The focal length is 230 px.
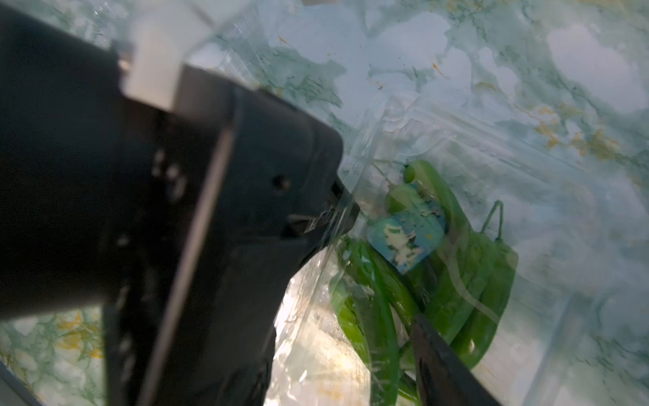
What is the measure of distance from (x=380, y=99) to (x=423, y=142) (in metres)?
0.048

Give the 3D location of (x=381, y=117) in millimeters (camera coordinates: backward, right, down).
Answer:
(-183, 37, -61)

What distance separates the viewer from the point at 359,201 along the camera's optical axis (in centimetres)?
18.0

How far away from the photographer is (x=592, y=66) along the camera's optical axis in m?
0.178

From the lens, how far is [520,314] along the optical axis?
0.558 ft

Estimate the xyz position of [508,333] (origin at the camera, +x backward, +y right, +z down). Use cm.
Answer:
(-17.0, 12.8, 9.4)

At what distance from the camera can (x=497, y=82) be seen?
18.1cm

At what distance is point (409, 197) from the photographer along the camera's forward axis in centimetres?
15.8

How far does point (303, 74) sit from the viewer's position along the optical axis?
188mm

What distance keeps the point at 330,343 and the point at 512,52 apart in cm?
25.8

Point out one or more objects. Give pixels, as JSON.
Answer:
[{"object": "clear container", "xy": [457, 134]}]

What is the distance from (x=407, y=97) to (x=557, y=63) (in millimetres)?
120

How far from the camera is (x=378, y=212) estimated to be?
0.588 feet

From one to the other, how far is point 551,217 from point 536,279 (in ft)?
0.151

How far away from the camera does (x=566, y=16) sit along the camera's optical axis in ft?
0.594
